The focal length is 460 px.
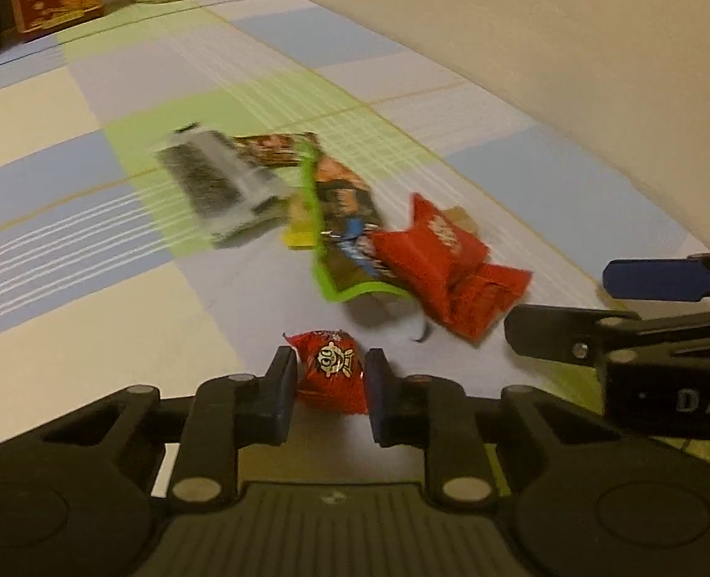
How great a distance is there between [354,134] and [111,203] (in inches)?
6.33

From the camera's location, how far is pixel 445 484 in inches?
2.60

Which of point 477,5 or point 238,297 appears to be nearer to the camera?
point 238,297

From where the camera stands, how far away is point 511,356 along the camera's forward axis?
0.652 ft

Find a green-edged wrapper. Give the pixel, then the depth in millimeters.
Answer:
(344, 250), 182 millimeters

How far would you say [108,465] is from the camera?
0.207ft

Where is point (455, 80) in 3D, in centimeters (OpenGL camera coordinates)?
(9.0, 18.1, -37.0)

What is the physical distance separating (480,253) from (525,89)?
0.701 feet

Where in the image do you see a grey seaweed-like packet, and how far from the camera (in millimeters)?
[217, 182], 220 millimeters

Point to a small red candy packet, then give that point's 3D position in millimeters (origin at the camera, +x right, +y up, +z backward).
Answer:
[331, 371], at (-8, -27, -151)

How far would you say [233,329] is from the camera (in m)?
0.192

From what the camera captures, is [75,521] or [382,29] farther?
[382,29]

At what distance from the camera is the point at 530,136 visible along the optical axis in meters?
0.324

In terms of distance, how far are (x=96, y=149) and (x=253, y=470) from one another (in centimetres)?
22.9

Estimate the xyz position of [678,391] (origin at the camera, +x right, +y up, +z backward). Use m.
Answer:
(0.073, -0.025, -0.084)

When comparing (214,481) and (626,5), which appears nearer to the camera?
(214,481)

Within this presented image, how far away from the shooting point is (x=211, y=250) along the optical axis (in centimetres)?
21.8

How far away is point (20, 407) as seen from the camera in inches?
5.95

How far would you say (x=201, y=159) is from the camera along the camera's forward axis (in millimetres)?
228

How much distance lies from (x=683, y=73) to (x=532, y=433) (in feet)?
0.974
